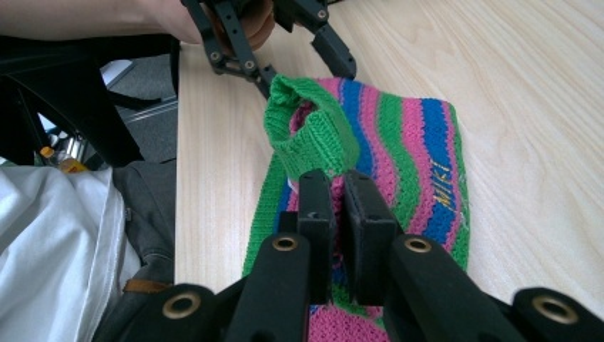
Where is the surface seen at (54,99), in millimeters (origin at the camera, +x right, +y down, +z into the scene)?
(-341, -101, 425)

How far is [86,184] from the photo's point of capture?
382 millimetres

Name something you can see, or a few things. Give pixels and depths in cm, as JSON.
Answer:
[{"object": "table", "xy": [534, 143], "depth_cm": 20.8}, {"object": "hat", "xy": [406, 171], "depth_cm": 17.3}, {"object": "green ribbed cuff", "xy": [314, 128], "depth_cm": 13.4}]

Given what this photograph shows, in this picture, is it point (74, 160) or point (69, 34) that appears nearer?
point (69, 34)

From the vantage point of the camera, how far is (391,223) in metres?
0.076

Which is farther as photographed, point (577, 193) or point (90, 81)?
point (90, 81)

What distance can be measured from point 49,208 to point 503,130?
0.405 meters

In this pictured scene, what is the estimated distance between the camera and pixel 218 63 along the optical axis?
0.204 metres

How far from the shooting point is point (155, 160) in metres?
1.213

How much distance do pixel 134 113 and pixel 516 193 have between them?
5.028 ft

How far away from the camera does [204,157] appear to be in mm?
271

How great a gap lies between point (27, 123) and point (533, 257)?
1.485 meters

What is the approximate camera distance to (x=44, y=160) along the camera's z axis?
110.3 centimetres

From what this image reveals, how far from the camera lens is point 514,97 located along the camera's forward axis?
0.230m

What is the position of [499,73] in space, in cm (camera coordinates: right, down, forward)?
(15.9, -7.9, 24.6)

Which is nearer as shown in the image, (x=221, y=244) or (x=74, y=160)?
(x=221, y=244)

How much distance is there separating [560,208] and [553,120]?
6.9 cm

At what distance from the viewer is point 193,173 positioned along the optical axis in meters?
0.264
